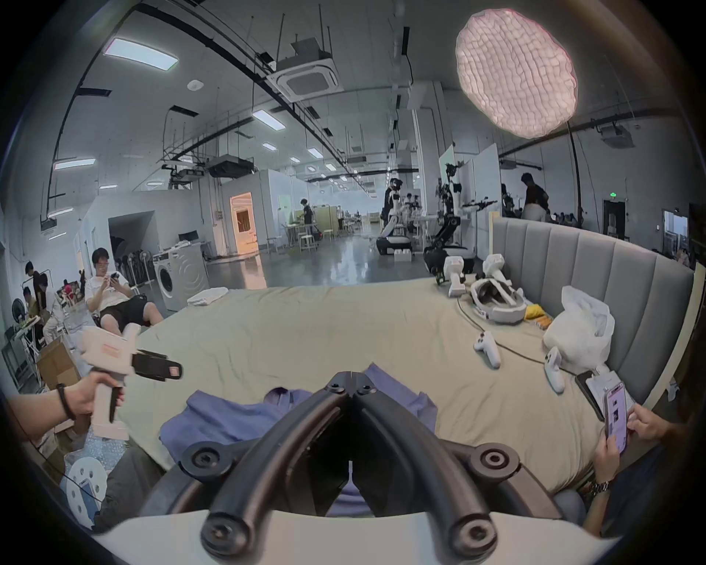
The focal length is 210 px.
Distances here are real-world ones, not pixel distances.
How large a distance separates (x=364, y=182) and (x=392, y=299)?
7083 mm

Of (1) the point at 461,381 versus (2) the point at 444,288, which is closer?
(1) the point at 461,381

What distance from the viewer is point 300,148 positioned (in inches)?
256.89

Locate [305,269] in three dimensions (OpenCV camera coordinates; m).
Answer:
(-0.913, -0.262, 3.940)

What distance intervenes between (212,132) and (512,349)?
8.96m

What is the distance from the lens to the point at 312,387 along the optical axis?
47.5 centimetres

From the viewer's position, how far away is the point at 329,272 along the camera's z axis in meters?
3.52

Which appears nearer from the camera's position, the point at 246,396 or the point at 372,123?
the point at 246,396

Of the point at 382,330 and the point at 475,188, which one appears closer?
the point at 382,330

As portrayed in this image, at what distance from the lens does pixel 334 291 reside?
1118mm

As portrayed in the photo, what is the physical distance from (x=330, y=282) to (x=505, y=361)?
8.670 ft

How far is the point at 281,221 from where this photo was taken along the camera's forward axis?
22.875 ft

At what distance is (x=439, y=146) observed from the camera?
489.4cm

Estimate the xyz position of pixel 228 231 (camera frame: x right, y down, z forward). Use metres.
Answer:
(-4.718, -1.954, 6.880)

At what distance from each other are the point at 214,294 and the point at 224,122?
725.3 centimetres

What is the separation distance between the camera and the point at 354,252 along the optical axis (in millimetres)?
4945

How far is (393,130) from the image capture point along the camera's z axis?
241.35 inches

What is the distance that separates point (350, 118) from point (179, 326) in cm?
841.7

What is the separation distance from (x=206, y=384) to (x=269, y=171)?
7.51 meters

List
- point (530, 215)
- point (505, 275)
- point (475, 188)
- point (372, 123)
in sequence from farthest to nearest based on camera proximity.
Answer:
point (372, 123) → point (475, 188) → point (530, 215) → point (505, 275)

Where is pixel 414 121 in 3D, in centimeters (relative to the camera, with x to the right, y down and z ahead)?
(182.9, -481.6, 484.7)

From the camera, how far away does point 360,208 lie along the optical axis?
282.40 inches

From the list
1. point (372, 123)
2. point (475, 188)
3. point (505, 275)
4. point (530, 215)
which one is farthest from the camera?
point (372, 123)
